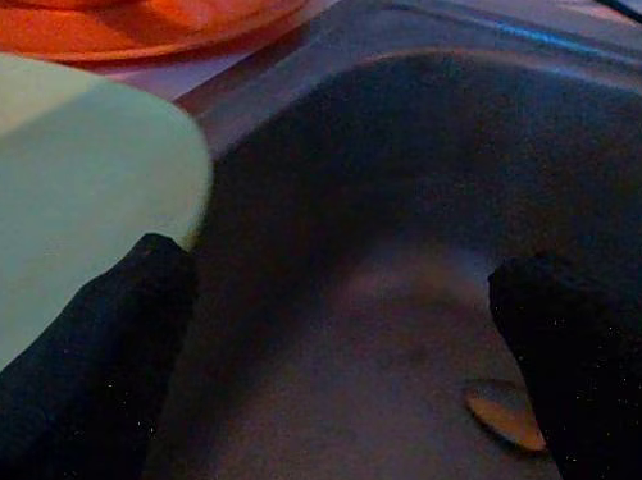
[request] please estimate depth for pixel (x=615, y=7)
Report lengths in inches. Use a full sentence.
[reply] Seen from the camera, pixel (x=615, y=7) lies at a depth of 12.7 inches.
[request] What's the z-distance of pixel (x=104, y=478) from the camera (inches)? Tell me briefly.
[reply] In camera coordinates, pixel (x=104, y=478) has a depth of 2.5 inches.
[request] Could you work out the distance between pixel (x=77, y=132) and pixel (x=41, y=112) (inches)? Use a full sentence.
[reply] A string stretched from pixel (x=77, y=132) to pixel (x=41, y=112) would measure 0.7 inches.
[request] Check which of pixel (x=77, y=132) and pixel (x=292, y=458) is farther from the camera. Use a full sentence.
[reply] As for pixel (x=77, y=132) and pixel (x=292, y=458), the farther away is pixel (x=292, y=458).
[request] If you measured from the camera, would pixel (x=26, y=357) or pixel (x=41, y=112) be closer? Use a full sentence.
[reply] When pixel (x=26, y=357) and pixel (x=41, y=112) are compared by distance to the camera, the closer is pixel (x=26, y=357).
